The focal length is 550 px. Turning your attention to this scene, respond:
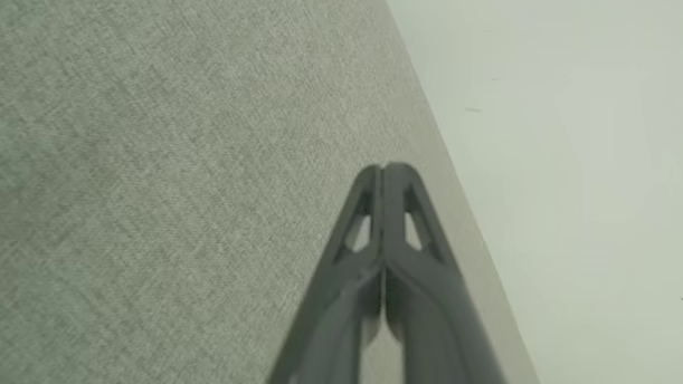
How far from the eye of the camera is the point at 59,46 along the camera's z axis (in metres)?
0.164

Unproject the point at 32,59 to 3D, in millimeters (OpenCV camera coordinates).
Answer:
(-87, -38, 157)

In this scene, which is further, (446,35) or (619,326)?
(619,326)

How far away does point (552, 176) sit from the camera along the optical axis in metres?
0.677

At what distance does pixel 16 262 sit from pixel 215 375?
8.2cm

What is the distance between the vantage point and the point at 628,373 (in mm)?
827

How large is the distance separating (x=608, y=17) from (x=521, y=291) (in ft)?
1.326

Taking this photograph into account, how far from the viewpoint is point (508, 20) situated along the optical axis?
587mm

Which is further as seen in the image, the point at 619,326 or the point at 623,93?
the point at 619,326

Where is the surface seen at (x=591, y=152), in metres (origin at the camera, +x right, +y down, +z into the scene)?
(0.307, -0.048, 0.648)

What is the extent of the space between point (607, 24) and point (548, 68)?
77mm

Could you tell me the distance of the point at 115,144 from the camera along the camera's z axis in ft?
0.572

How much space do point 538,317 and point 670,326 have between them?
0.185 metres

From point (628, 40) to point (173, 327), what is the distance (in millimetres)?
572

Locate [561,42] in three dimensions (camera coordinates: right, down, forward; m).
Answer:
(0.245, -0.166, 0.586)

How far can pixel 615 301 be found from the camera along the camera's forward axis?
76.1 centimetres

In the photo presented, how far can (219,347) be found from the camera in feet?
0.667

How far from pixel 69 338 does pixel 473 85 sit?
559 mm

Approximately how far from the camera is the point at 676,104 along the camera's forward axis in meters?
0.594

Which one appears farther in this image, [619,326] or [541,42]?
[619,326]

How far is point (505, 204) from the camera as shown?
71.6cm
